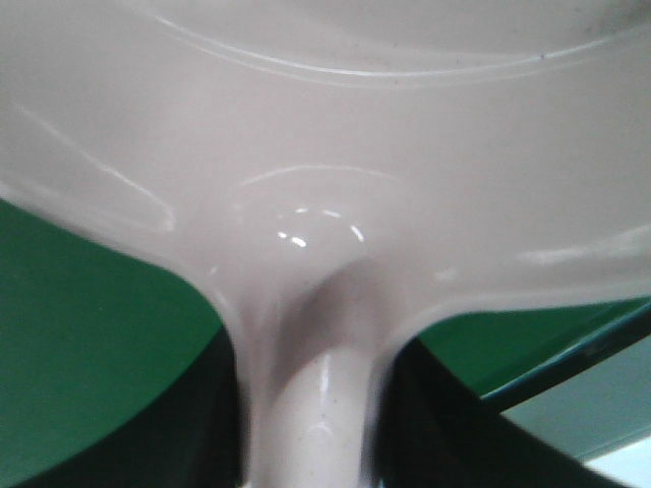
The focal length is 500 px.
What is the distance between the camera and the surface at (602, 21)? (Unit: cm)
Approx. 10.7 cm.
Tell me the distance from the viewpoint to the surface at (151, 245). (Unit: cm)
Approx. 14.5 cm.
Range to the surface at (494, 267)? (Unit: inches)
Approx. 4.5 in.
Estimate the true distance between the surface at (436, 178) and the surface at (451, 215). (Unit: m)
Approx. 0.009 m.
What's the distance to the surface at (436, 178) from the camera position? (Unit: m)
Approx. 0.115 m.
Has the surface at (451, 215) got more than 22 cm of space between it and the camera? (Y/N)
N.
